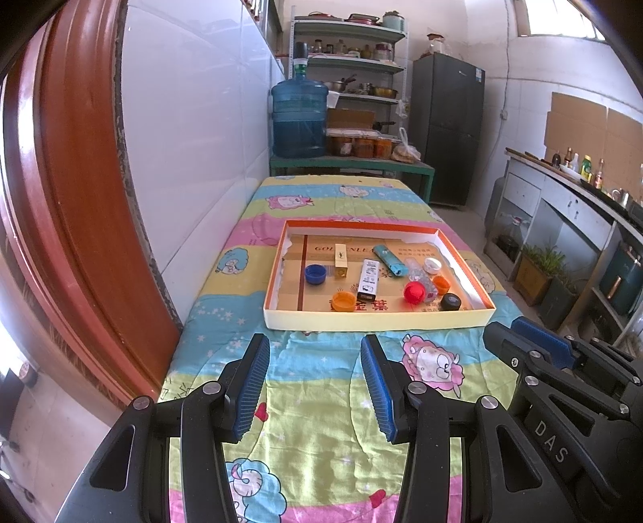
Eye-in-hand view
Tell me how far into the scene pixel column 224, row 151 sits, measured from the camera.
(1) 42 cm
(2) 24 cm
(3) 75 cm
(4) 132 cm
1
i need the depth for pixel column 229, row 149
(1) 26 cm
(2) 79 cm
(3) 45 cm
(4) 137 cm
3
I want to know how far pixel column 214, row 230 is from the camera.
(1) 19 cm
(2) 28 cm
(3) 40 cm
3
What's the z-distance of pixel column 459, row 102 from the camera?
(1) 150 cm
(2) 242 cm
1
Kindly provide the distance between pixel column 339, row 334 and pixel column 229, row 149.
(1) 26 cm
(2) 43 cm
2
